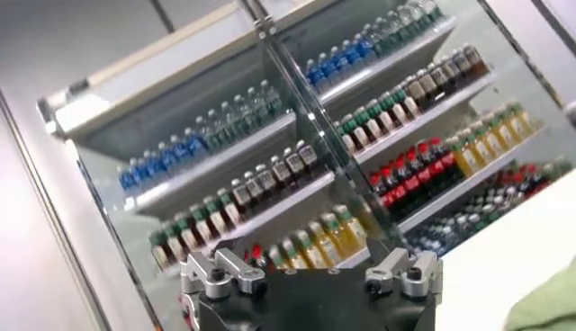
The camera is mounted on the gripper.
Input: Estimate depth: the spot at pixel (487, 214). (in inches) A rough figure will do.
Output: About 52 inches from the camera.
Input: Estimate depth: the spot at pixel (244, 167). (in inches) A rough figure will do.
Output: About 63 inches from the camera.
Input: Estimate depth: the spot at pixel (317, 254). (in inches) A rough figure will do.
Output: About 51 inches from the camera.
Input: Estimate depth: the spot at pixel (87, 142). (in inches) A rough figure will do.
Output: About 52 inches from the camera.
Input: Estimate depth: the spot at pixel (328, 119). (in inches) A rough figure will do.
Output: About 50 inches from the camera.
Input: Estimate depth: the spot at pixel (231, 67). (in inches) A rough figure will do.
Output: About 55 inches from the camera.
